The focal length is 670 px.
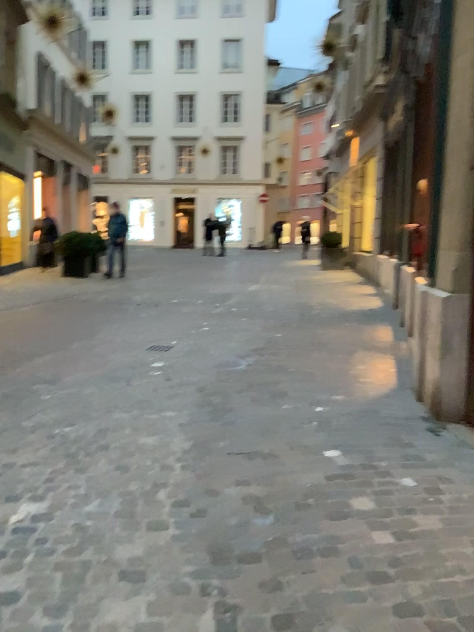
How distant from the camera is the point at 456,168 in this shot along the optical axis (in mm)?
3970

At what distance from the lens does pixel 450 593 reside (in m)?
2.26

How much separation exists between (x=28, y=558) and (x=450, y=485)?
1844 millimetres

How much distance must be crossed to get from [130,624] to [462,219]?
288cm

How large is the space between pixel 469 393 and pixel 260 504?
4.91 ft

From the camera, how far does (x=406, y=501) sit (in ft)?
9.71

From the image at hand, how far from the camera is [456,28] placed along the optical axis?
3.93 m

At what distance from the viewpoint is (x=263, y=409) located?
4.45 metres

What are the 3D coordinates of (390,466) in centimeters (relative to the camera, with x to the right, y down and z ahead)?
(75, 74, 337)

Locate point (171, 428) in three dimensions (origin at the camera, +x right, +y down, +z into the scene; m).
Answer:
(-0.39, 0.67, 4.05)

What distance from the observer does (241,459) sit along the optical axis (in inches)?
138

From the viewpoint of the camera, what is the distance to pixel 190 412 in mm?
4383

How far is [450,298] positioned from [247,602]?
2.48m

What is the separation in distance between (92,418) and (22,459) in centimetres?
75

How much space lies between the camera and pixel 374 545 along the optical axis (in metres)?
2.58

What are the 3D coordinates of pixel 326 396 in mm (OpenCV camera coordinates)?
(619, 556, 4721)

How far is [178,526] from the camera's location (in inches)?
109
